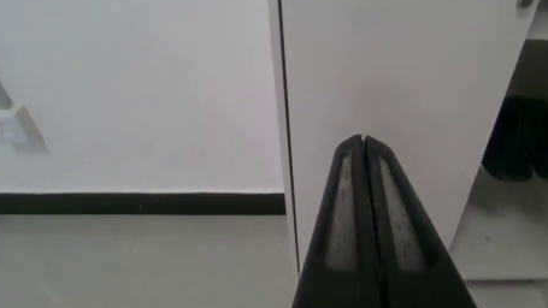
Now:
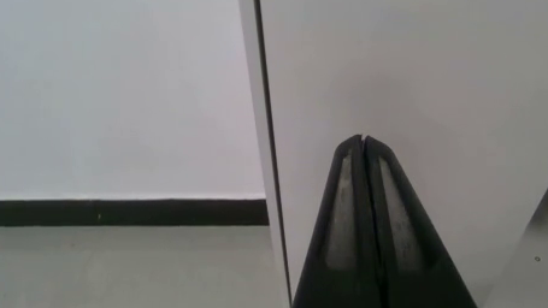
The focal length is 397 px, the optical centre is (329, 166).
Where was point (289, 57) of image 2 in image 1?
[310, 104]
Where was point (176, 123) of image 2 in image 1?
[212, 133]
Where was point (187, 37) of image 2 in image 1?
[226, 71]
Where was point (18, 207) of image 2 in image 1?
[81, 198]
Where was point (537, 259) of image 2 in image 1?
[488, 238]
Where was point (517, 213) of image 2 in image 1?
[457, 199]
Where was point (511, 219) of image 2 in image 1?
[454, 203]
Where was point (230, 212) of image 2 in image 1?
[251, 203]
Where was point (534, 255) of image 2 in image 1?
[486, 235]
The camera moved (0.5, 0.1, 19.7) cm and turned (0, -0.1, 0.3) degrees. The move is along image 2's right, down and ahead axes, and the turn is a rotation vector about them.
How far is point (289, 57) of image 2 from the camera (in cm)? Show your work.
Same point in image 1: (310, 104)
Lens distortion: small
With the camera's turn undone = (310, 104) rotated by (0, 0.1, -0.3) degrees = (310, 104)
Parallax in y = 104 - 57 = 47 px
Pixels from centre = 104 - 166 = -62 px
Depth = (focal length * move down - pixels from centre * move ahead) / parallax = (397 * 0.1 - (-62) * 19.7) / 47 = (39.7 - (-1221.4)) / 47 = 1261.1 / 47 = 26.8 cm
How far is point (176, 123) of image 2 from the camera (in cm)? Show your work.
Same point in image 1: (212, 133)
Lens distortion: small
With the camera's turn undone = (212, 133) rotated by (0, 0.1, -0.3) degrees = (213, 134)
Parallax in x = 213 - 176 = 37 px
Pixels from centre = 213 - 329 = -116 px
Depth = (focal length * move right - pixels from centre * move ahead) / parallax = (397 * 0.5 - (-116) * 19.7) / 37 = (198.5 - (-2285.2)) / 37 = 2483.7 / 37 = 67.1 cm
